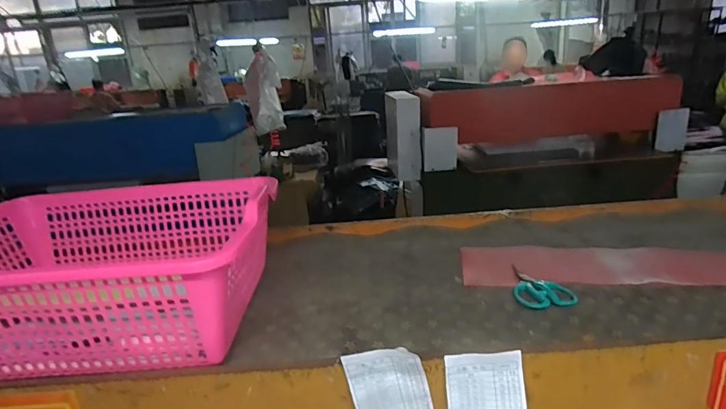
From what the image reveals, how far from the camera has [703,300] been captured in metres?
0.659

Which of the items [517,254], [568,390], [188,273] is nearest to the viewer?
[188,273]

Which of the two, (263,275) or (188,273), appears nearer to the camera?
(188,273)

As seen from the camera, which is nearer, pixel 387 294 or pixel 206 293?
pixel 206 293

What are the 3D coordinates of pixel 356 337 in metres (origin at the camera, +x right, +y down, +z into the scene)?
(-0.009, 0.187, 0.635)

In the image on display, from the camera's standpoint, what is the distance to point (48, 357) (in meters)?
0.581

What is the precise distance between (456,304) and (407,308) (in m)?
0.077

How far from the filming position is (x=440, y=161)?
278.1 centimetres

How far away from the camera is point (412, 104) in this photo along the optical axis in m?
2.668

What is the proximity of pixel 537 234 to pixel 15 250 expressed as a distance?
1003 mm

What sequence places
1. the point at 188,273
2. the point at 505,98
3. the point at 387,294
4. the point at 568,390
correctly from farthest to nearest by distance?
the point at 505,98, the point at 387,294, the point at 568,390, the point at 188,273

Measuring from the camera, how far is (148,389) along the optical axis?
0.561m

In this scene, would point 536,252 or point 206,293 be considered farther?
point 536,252

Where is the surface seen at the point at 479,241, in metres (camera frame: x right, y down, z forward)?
(0.242, 0.077, 0.937)

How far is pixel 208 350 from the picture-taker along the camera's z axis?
0.584 meters

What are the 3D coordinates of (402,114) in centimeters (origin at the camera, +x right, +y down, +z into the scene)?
(23.7, -54.2, 271.5)

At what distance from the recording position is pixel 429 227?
100.1 centimetres

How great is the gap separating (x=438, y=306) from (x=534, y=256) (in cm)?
24.2

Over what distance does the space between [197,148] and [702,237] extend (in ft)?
7.783

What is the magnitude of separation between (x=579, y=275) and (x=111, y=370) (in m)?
0.714

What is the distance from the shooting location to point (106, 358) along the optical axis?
1.912 ft

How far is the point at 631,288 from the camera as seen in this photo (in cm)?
70.0

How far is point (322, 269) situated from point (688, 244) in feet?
2.316
